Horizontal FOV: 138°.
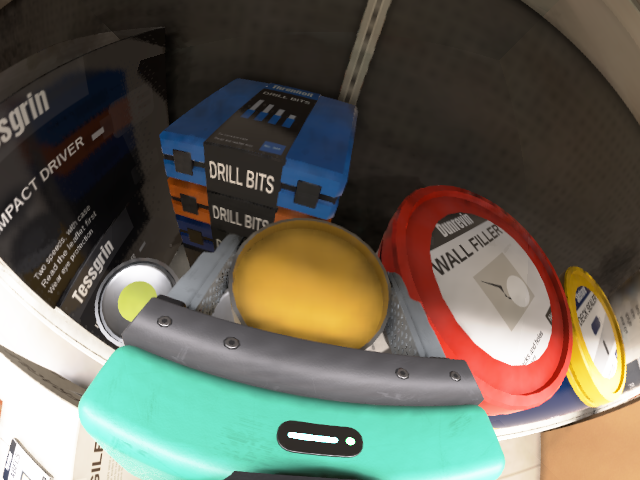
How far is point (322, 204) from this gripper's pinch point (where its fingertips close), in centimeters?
10.8

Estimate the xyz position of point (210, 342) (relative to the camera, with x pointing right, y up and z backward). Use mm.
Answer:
(-29, -28, -64)

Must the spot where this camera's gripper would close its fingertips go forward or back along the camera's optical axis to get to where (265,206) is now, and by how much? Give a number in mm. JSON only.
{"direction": "forward", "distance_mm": 110}

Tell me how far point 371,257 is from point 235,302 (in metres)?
0.09

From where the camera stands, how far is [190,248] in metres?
0.36

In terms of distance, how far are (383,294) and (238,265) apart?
0.09 m

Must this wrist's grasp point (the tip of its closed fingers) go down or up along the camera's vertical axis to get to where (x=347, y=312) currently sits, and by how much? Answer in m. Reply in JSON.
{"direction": "down", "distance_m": 0.022}

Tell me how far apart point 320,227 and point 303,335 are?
7.1 centimetres

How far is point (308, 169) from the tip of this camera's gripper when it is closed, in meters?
0.11

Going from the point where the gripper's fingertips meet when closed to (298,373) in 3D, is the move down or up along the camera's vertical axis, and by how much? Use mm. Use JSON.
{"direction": "down", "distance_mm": 17}

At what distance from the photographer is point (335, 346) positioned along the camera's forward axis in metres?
0.08

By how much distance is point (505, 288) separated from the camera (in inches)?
9.50

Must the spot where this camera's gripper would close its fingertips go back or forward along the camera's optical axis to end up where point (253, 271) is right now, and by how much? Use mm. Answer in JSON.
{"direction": "back", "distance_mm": 21}

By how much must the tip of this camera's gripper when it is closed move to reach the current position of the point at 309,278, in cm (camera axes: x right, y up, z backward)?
(-0.2, -0.4, 1.5)

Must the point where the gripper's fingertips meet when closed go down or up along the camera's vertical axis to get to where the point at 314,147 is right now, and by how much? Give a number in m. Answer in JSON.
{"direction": "up", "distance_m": 0.109}

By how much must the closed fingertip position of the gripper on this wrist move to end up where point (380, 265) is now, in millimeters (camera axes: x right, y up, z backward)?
(40, 2, 8)

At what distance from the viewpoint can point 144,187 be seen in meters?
0.40

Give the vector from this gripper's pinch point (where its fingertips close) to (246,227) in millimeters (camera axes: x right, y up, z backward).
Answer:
(-82, 32, -139)

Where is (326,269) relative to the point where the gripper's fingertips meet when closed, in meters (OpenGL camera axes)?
(0.008, 0.000, 0.009)

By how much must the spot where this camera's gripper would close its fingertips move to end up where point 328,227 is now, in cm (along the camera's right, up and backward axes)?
(1.0, 2.5, -0.6)
